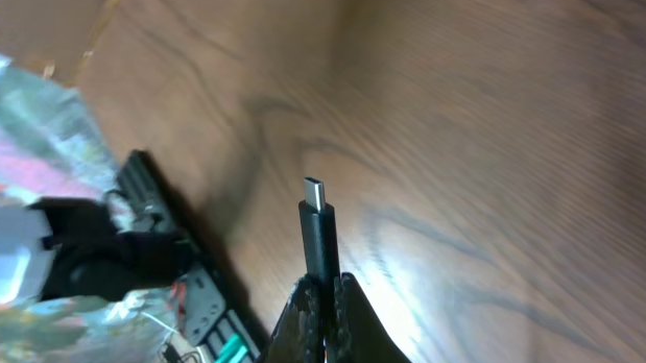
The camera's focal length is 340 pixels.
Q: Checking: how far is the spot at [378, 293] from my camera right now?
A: 0.293 m
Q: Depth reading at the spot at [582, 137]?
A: 0.238 m
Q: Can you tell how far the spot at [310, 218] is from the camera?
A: 0.090 m
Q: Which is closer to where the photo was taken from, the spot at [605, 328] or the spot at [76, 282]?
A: The spot at [605, 328]
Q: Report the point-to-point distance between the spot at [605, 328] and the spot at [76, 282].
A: 0.392 m
